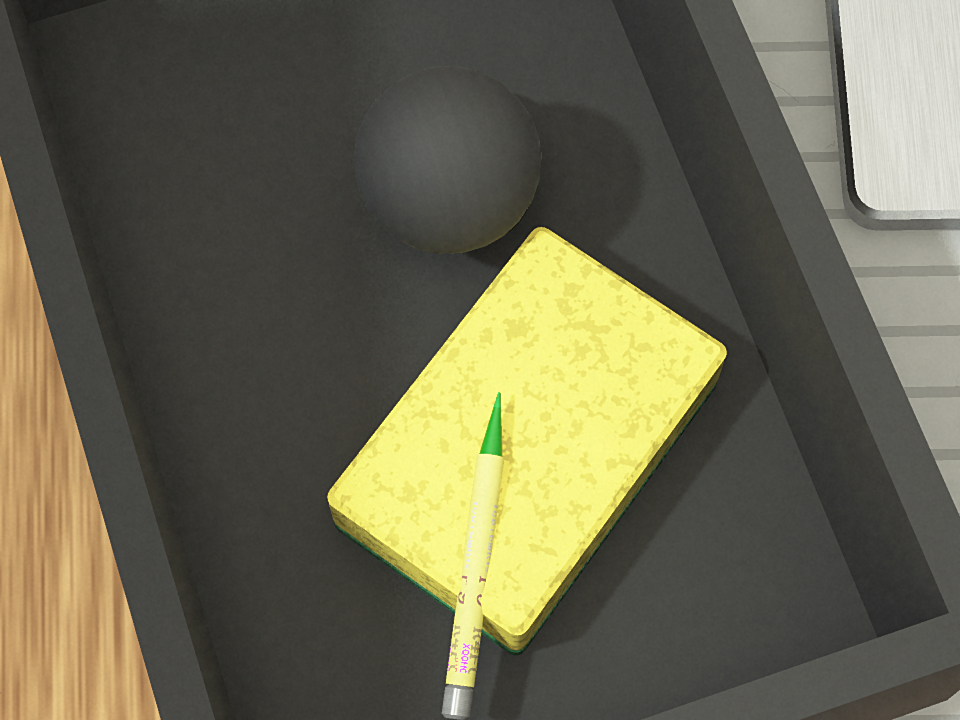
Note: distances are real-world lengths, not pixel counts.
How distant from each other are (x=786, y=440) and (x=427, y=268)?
4.62 inches

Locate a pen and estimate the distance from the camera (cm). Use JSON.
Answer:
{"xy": [475, 571], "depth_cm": 51.9}

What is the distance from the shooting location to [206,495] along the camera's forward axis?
0.559m

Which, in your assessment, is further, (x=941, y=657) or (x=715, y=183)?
(x=715, y=183)

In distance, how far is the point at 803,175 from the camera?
0.514 m

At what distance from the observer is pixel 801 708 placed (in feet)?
1.529

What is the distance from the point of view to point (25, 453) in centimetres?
56.8

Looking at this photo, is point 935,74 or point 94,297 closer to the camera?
point 94,297

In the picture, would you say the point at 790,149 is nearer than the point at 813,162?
Yes

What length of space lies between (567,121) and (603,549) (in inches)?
5.33

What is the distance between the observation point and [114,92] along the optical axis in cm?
60.4

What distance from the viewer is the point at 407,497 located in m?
0.528

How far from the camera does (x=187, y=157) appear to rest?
1.956ft

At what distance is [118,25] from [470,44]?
110 mm

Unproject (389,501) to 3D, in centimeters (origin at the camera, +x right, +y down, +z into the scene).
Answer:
(-2.4, 3.8, 52.8)

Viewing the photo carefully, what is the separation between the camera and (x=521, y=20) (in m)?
0.612

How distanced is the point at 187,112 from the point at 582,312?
0.475ft

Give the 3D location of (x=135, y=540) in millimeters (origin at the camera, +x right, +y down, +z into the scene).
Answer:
(-85, 44, 481)
